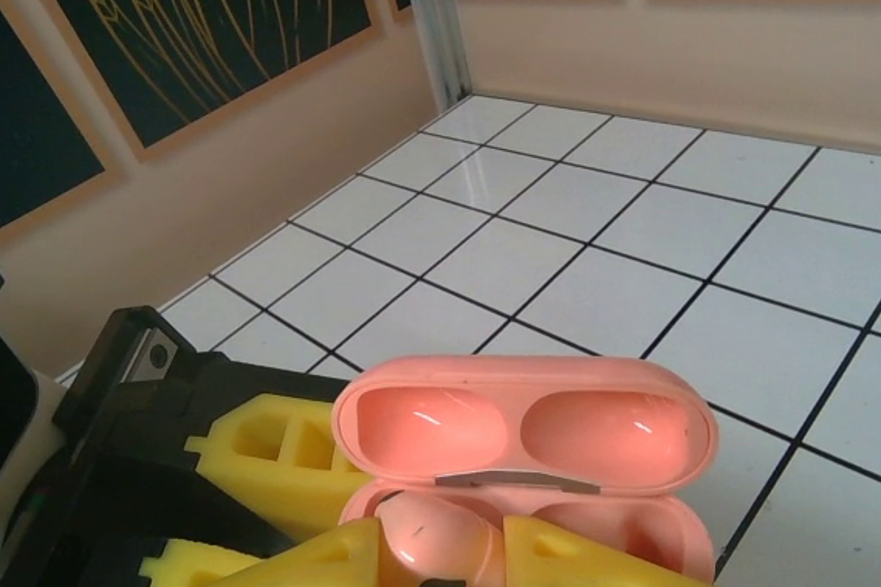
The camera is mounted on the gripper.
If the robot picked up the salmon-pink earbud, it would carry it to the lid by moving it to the right in the frame.
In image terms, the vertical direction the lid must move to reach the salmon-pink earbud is down.
